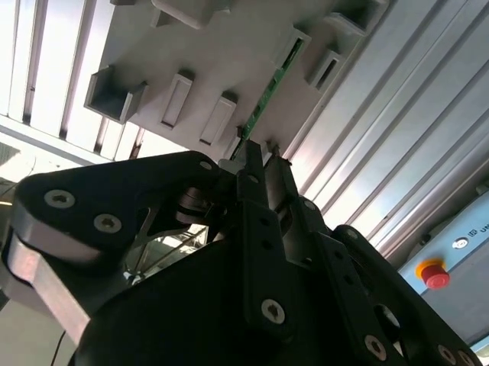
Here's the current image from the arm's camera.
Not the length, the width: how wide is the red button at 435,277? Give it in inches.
About 1 in, judging by the image.
